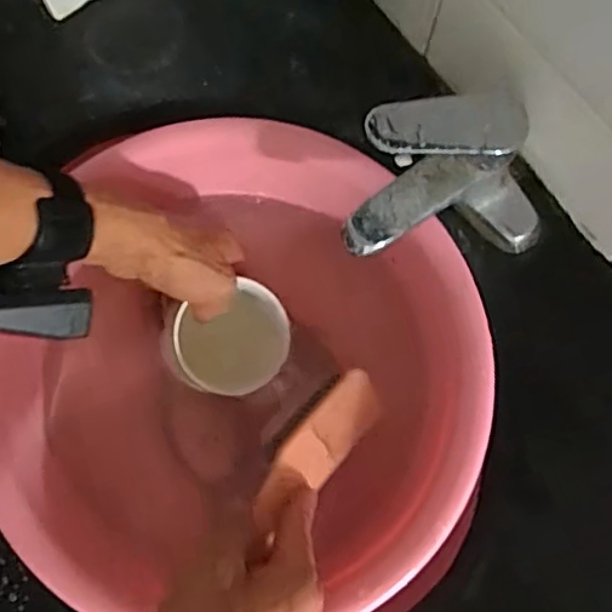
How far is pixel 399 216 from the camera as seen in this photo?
0.438m

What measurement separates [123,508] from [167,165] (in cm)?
26.3

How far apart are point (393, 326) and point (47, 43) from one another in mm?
346

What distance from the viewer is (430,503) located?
450 millimetres

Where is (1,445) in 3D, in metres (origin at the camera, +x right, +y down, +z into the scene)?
(-0.200, 0.092, 0.453)

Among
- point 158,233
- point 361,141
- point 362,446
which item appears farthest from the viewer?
point 362,446

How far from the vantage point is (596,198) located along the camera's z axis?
47.2 centimetres

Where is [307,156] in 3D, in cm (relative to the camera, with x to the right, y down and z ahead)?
(0.1, -10.8, 50.3)

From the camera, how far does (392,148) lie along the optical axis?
1.345 ft

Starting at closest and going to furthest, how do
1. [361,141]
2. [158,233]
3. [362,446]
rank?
1. [158,233]
2. [361,141]
3. [362,446]

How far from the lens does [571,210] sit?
0.486 m

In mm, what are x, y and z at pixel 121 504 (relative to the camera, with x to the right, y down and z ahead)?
(-142, 153, 532)

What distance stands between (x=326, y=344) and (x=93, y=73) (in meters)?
0.280

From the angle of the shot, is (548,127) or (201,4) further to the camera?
(201,4)

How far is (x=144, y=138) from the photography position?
497 millimetres

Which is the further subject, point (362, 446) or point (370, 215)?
point (362, 446)

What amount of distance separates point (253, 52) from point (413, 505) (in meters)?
0.343

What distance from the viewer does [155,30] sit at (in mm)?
526

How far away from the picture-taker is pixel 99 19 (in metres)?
0.534

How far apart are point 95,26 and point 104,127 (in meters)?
0.084

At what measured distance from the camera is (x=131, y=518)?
528 mm

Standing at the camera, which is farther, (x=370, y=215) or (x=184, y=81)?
(x=184, y=81)

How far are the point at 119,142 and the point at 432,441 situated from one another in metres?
0.304
